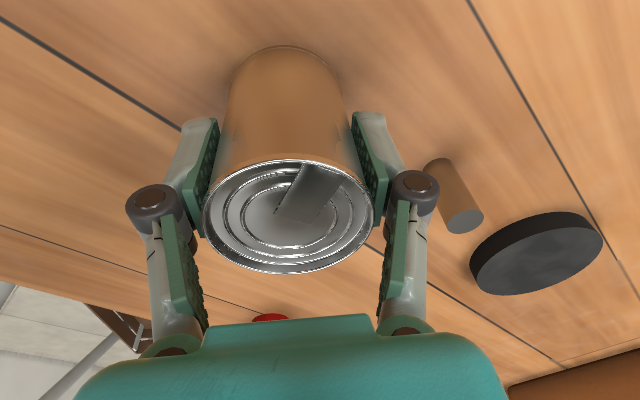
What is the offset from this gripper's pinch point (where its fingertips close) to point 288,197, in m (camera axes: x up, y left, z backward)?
(-0.018, -0.003, 0.033)

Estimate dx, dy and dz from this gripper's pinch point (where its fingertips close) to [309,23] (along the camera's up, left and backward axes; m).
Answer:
(0.059, -0.009, -0.009)

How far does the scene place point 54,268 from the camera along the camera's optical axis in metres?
0.249

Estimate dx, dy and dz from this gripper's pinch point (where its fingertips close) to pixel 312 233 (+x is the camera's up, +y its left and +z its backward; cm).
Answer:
(-3.0, -1.0, 1.6)

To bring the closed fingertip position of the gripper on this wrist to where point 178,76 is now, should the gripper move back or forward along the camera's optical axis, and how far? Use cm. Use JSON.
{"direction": "forward", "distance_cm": 2.0}

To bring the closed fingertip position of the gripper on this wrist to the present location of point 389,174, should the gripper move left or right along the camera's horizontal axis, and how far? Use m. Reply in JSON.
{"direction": "right", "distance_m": 0.037}

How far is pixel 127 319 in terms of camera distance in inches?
51.17

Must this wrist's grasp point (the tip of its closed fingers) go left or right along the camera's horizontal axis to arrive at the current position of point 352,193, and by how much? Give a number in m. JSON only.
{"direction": "right", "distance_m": 0.024}

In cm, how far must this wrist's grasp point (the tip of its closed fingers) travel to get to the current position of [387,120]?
7.4

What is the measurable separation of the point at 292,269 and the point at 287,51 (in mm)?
95

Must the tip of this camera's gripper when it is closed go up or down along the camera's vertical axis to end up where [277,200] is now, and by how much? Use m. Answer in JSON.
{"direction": "down", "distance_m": 0.018}

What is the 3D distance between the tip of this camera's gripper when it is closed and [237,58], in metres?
0.056

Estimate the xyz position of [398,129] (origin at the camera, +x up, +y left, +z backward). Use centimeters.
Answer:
(4.0, -4.5, -18.7)

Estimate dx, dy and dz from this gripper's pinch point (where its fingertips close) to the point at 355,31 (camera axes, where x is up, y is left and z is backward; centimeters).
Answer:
(5.8, -2.9, -1.3)

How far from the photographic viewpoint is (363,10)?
14.2cm

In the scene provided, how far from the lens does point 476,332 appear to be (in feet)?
1.355

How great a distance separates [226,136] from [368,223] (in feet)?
0.189

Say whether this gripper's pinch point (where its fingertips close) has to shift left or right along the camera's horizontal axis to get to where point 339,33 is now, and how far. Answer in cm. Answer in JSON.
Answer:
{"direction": "right", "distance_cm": 2.2}

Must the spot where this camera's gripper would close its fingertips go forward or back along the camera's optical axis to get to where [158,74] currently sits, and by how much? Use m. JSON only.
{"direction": "forward", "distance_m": 0.019}

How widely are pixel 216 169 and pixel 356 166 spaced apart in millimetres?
45
